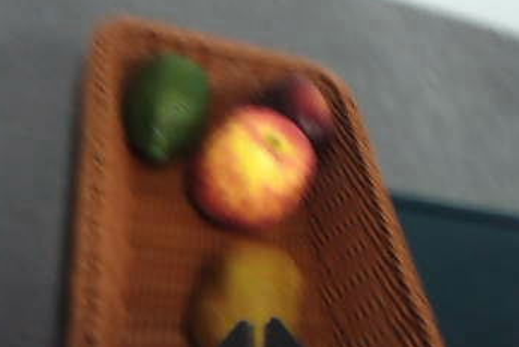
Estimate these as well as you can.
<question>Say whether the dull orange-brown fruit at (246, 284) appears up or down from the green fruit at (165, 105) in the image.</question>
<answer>Down</answer>
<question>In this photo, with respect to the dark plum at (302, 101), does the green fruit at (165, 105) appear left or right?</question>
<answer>Left</answer>
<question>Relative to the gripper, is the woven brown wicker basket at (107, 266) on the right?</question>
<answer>No</answer>
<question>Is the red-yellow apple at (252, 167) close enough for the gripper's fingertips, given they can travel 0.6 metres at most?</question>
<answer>Yes</answer>
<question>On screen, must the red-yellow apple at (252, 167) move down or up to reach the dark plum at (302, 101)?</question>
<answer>Up</answer>
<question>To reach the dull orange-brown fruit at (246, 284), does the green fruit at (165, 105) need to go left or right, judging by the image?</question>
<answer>Right</answer>
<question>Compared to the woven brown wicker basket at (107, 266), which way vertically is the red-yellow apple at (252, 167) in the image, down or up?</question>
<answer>Up</answer>
